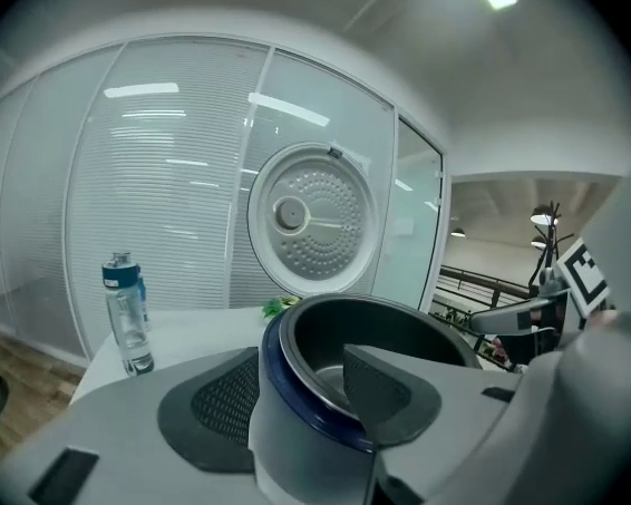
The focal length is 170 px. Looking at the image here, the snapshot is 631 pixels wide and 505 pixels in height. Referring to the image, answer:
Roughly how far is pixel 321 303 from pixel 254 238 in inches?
5.48

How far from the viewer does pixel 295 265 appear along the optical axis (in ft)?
0.90

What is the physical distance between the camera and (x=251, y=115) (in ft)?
2.55

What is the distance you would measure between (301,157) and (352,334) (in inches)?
12.35

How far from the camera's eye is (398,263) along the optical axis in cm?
168.2

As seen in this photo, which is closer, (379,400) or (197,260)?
(379,400)

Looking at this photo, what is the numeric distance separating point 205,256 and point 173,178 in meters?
0.45

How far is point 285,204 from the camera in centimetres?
24.8

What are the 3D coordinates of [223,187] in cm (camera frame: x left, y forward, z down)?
(47.6, 78.9, -34.8)

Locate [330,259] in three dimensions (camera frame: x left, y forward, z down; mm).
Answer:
(-28, 313, 12)

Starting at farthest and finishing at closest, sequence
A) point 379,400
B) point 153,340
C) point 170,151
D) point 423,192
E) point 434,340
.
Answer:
point 423,192 > point 170,151 > point 153,340 > point 434,340 > point 379,400

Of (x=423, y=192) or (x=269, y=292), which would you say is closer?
(x=269, y=292)

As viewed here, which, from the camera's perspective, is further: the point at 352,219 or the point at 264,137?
the point at 264,137

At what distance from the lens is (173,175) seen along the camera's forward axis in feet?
2.17

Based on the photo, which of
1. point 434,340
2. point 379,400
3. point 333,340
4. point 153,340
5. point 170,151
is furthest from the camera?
point 170,151

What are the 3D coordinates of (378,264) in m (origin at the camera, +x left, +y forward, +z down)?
(-0.515, 1.342, 0.097)

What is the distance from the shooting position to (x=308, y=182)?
0.889ft

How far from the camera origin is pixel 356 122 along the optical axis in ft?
3.53

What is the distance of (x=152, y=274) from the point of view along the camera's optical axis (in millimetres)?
668

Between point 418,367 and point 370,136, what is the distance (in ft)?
4.84

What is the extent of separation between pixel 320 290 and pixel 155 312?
0.60 metres

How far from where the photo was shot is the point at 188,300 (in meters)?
0.77

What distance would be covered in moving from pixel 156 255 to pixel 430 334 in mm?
1105
